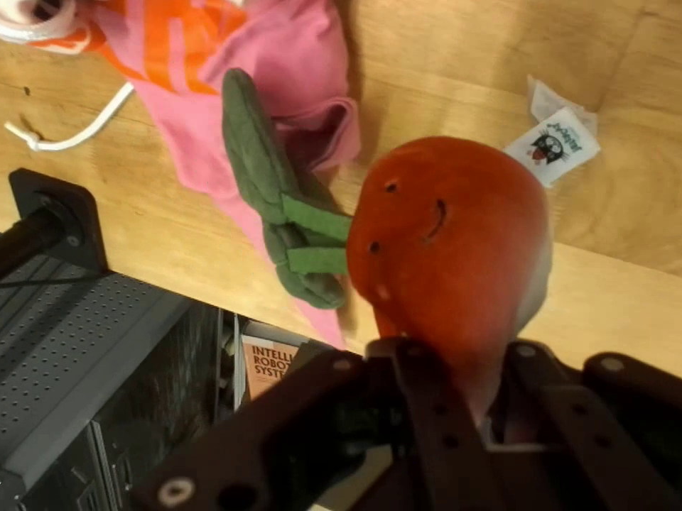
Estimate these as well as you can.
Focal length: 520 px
**closest to cam between the red plush at (x=451, y=235) and the spot at pixel (x=223, y=373)? Reply in plain English.**
The red plush at (x=451, y=235).

**How far from the camera would you say the spot at pixel (x=433, y=386) is? Reply in plain English.**
105 millimeters or so.

**am i right that the spot at pixel (x=428, y=249) is further from camera than the spot at pixel (x=258, y=465)**
Yes.

**Can you measure the spot at pixel (x=52, y=135) to the red plush at (x=451, y=235)? Reply in plain English.**
About 368 millimeters, straight-line.

